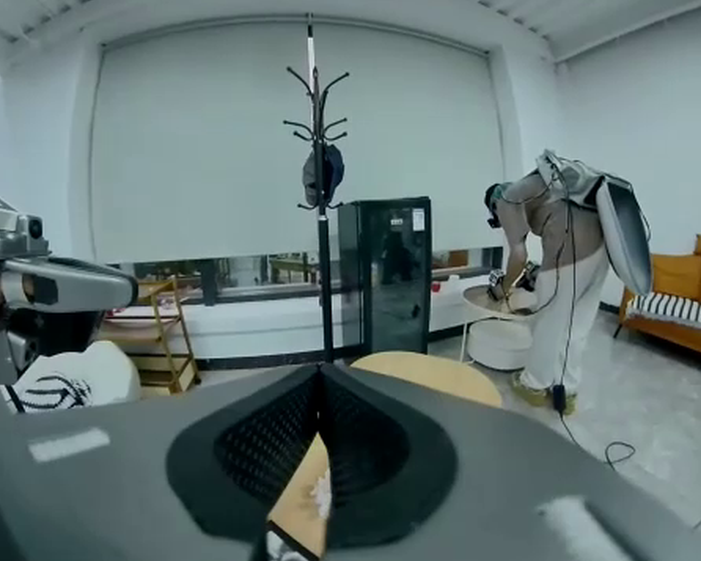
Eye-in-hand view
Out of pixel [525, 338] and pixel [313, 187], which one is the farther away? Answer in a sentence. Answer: Of pixel [525, 338] and pixel [313, 187], the more remote from the camera is pixel [525, 338].
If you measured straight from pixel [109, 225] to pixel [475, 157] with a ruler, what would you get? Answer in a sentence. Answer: The vector from pixel [109, 225] to pixel [475, 157] has a length of 9.9 feet.
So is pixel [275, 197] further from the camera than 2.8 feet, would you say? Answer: yes
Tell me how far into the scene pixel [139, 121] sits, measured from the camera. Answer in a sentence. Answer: Pixel [139, 121] is at a depth of 3.5 feet.
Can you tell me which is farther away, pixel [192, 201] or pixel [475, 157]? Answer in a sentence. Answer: Of pixel [192, 201] and pixel [475, 157], the camera is farther from pixel [475, 157].
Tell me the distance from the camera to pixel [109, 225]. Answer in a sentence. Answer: The picture puts pixel [109, 225] at a depth of 3.9 feet.
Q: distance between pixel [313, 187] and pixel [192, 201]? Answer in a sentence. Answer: The straight-line distance between pixel [313, 187] and pixel [192, 201] is 3.0 feet.
